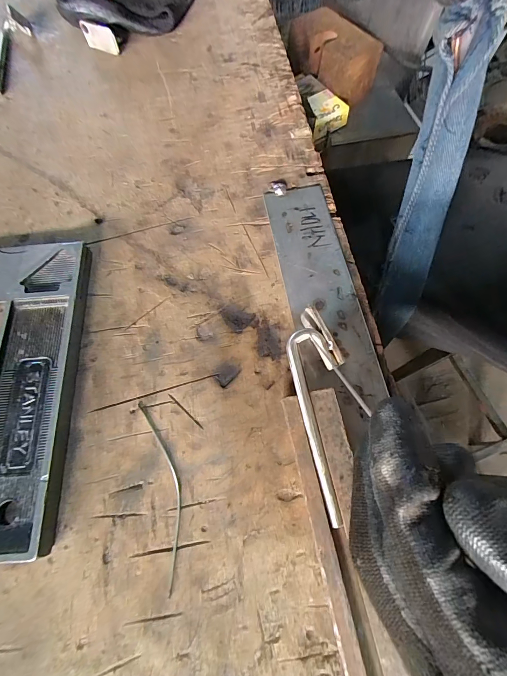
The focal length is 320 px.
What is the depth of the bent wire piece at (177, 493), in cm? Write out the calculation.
Edge pixels: (140, 401), (171, 593)
Real size ≈ 10.6 cm
Apparent size = √((171 - 140)² + (593 - 401)²) = 194 px
Distance = focal length · real size / apparent size = 320 · 10.6 / 194 = 17.5 cm
